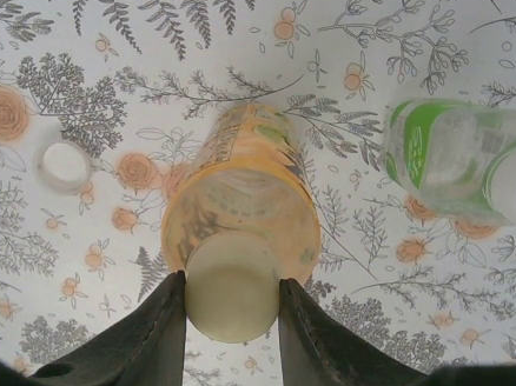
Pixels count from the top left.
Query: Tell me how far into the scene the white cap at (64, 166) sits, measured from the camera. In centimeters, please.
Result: 34.6 cm
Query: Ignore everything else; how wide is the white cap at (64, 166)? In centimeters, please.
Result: 3.9 cm
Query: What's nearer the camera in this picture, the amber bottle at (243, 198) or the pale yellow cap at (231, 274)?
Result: The pale yellow cap
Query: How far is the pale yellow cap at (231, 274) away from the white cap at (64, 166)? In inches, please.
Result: 9.9 in
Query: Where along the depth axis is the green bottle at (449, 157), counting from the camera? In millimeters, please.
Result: 218 mm
